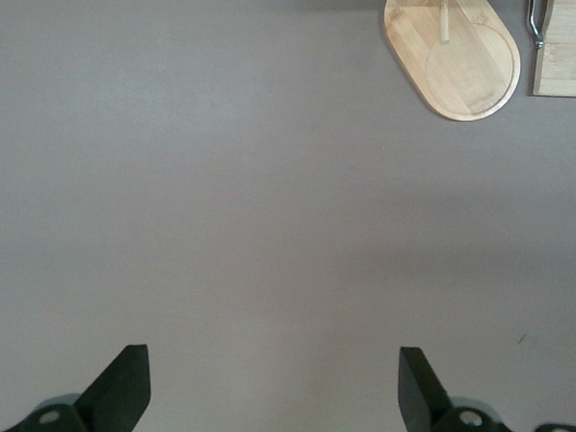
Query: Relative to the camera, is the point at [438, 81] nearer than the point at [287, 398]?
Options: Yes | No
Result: Yes
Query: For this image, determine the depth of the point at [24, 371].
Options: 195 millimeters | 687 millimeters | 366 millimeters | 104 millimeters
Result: 687 millimeters
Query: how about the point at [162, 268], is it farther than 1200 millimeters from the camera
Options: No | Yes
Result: No
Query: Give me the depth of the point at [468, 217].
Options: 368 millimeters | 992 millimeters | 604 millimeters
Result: 604 millimeters
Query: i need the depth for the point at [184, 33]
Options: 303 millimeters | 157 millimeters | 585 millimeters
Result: 585 millimeters
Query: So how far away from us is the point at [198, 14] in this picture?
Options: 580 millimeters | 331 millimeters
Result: 580 millimeters
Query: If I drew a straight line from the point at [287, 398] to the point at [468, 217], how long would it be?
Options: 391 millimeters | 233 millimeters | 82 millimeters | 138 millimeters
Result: 391 millimeters
